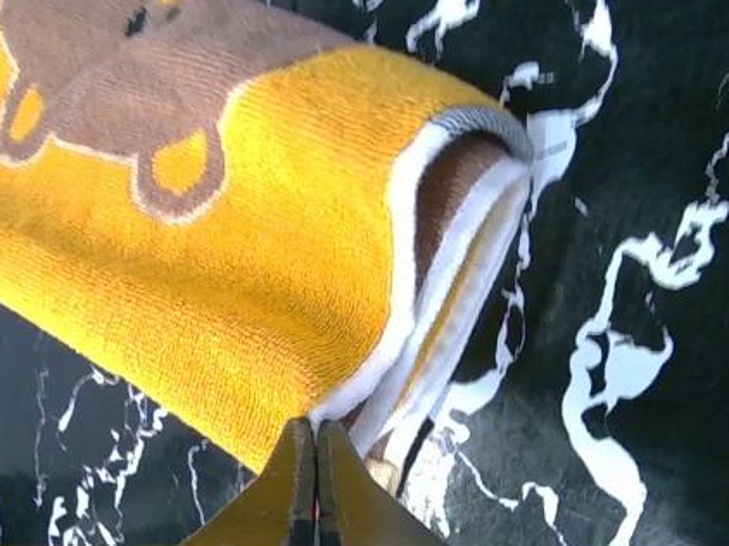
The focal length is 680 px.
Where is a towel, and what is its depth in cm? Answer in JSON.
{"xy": [254, 208], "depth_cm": 17.9}
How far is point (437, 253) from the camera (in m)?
0.156
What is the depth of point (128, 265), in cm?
19.0
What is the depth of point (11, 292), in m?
0.201
